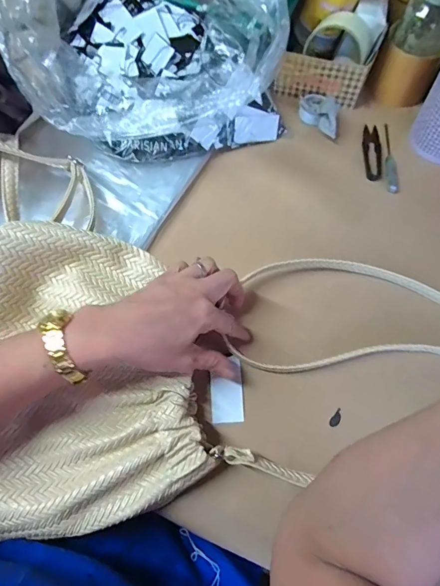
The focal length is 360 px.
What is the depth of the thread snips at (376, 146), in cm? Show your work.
Edges: (367, 125), (374, 181)
Physical size ≈ 7.6 cm
Apparent size = sqrt((374 - 367)^2 + (181 - 125)^2) = 56 px
Distance from the camera = focal length * physical size / apparent size = 360 * 7.6 / 56 = 48.9 cm
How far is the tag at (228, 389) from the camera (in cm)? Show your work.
Edges: (231, 356), (235, 423)
Physical size ≈ 6.8 cm
Apparent size = sqrt((235 - 231)^2 + (423 - 356)^2) = 67 px
Distance from the camera = focal length * physical size / apparent size = 360 * 6.8 / 67 = 36.5 cm
